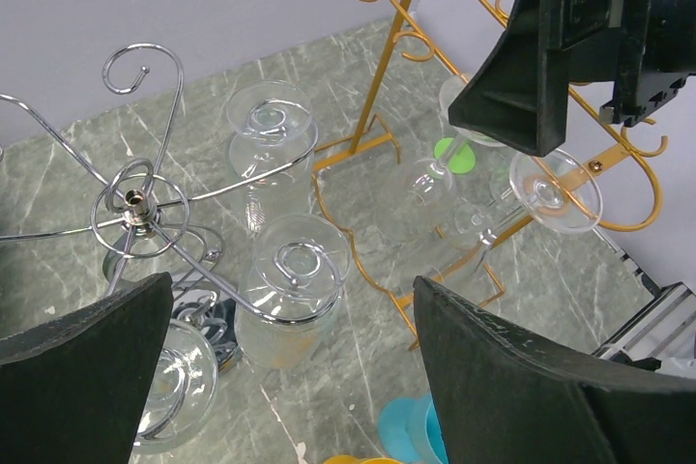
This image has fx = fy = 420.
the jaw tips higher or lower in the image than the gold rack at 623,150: lower
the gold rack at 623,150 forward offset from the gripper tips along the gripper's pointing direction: 171 mm
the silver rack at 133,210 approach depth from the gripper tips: 79 mm
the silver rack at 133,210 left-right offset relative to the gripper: 94 mm to the left
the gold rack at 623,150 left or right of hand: right
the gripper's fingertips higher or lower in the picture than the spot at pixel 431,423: higher
